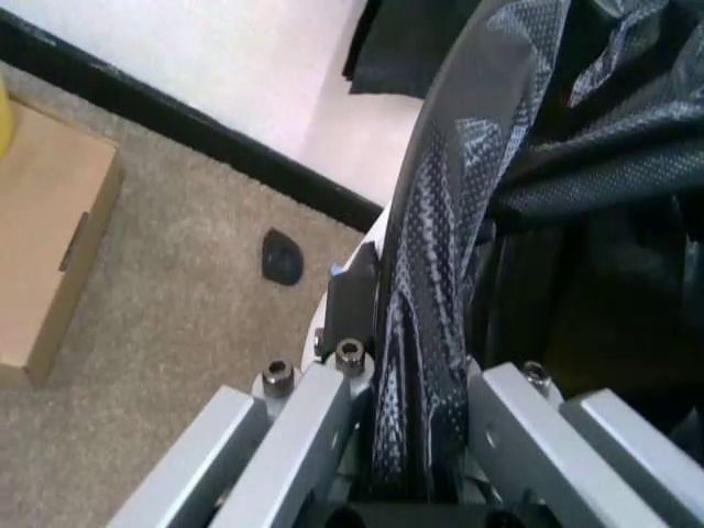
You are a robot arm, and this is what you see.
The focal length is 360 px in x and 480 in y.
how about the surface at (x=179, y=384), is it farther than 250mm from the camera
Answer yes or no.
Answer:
yes
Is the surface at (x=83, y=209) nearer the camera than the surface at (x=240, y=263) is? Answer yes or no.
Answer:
yes
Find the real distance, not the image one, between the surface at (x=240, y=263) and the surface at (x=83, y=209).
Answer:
172mm
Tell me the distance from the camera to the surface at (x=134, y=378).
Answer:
358mm
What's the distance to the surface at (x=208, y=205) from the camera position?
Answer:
460mm
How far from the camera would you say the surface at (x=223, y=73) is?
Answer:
403mm
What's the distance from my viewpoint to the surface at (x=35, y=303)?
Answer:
290mm
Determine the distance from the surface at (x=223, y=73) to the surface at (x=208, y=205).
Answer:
126mm
